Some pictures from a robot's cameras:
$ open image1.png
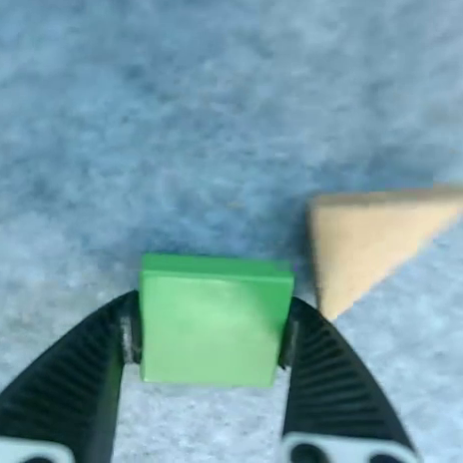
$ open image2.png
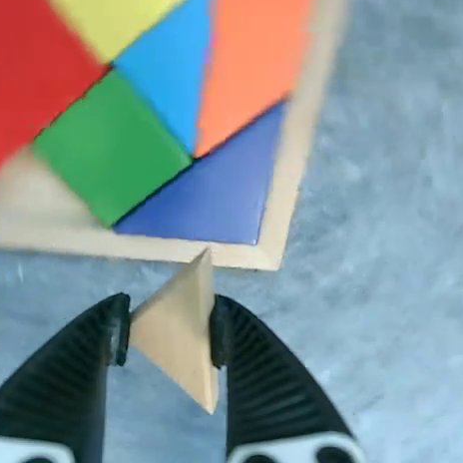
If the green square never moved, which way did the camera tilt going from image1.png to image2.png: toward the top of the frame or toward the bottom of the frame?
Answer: toward the bottom of the frame
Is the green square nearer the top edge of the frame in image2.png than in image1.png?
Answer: yes
